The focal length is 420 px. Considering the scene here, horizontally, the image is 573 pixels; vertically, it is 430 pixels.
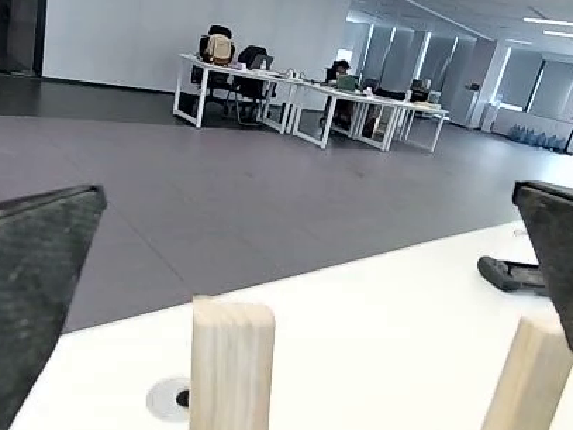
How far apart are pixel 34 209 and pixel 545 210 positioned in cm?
9.9

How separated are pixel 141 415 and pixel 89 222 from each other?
1.057ft

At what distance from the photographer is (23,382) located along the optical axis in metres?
0.086

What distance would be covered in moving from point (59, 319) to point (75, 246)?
0.049 feet

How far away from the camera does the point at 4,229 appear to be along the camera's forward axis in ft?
0.257

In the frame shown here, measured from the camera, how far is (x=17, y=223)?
8.1cm

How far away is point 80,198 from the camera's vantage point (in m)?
0.098

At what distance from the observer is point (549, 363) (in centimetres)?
16.8

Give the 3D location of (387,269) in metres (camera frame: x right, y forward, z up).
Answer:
(0.170, 0.709, -0.092)

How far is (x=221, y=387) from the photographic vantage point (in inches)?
4.43

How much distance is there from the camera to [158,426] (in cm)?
36.7

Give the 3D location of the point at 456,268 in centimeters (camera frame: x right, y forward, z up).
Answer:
(31.8, 77.6, -10.0)

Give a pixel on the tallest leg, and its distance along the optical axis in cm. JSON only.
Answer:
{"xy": [231, 402], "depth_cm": 11.5}

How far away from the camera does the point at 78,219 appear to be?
0.098 metres
